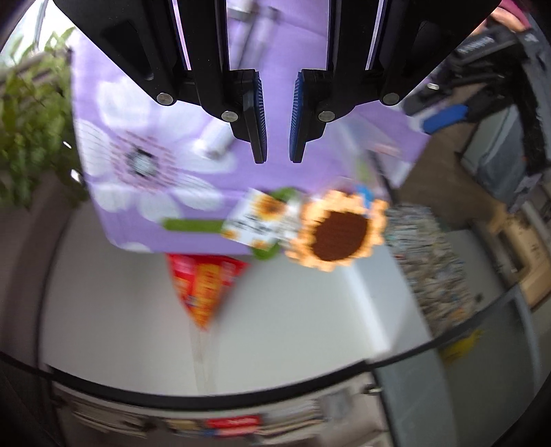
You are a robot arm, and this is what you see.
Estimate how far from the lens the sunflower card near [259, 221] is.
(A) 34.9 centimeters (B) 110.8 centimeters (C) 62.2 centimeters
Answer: A
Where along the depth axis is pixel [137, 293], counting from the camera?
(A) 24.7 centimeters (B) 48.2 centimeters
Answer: B
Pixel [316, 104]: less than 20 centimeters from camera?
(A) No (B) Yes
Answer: B
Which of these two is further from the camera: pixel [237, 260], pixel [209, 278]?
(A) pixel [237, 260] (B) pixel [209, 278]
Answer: A
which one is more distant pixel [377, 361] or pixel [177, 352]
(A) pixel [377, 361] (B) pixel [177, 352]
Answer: A
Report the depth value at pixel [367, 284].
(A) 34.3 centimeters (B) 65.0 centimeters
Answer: B
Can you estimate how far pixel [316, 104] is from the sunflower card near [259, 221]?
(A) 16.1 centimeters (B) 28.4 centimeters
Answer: B
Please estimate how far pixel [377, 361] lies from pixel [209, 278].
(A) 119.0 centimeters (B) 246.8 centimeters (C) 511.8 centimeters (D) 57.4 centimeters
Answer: D
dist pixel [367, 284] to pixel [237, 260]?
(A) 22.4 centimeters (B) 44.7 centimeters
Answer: B
